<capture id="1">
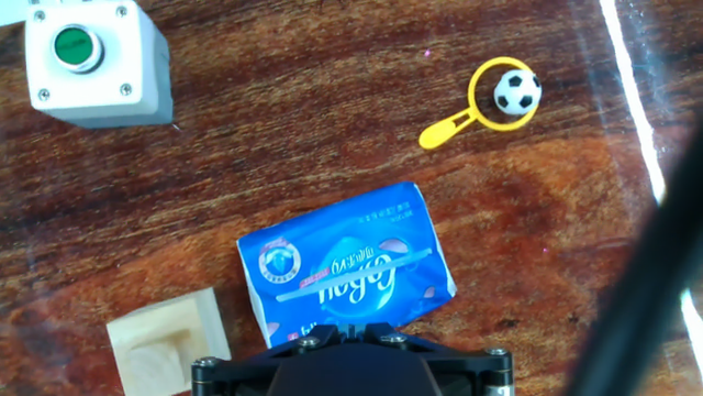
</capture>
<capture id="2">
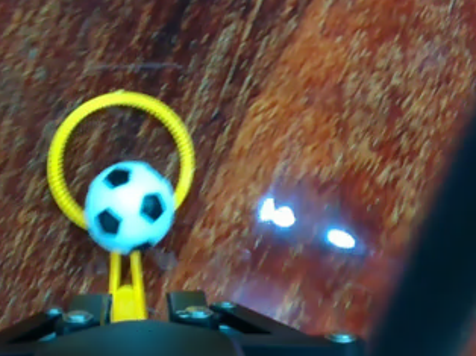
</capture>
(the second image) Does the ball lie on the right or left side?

Left.

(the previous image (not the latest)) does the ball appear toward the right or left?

Right.

